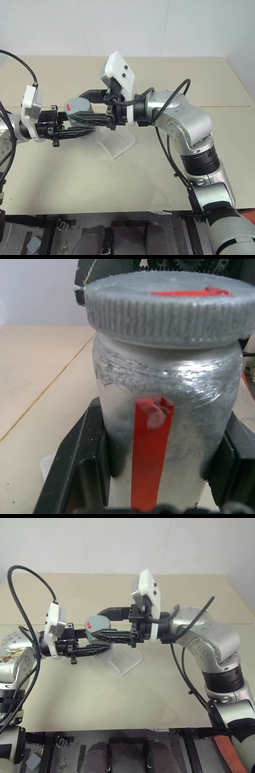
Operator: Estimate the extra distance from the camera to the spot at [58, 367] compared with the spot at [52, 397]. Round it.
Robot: 10 centimeters.
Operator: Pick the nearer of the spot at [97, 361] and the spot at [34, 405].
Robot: The spot at [97, 361].
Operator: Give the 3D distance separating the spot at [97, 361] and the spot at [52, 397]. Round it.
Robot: 35 centimeters.
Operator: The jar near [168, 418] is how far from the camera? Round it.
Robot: 6 centimeters.
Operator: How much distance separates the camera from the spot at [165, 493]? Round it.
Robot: 7 centimeters.
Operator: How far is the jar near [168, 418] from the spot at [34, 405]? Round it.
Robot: 36 centimeters.
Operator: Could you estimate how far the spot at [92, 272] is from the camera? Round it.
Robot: 6 centimeters.
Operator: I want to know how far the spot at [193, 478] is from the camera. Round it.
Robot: 7 centimeters.
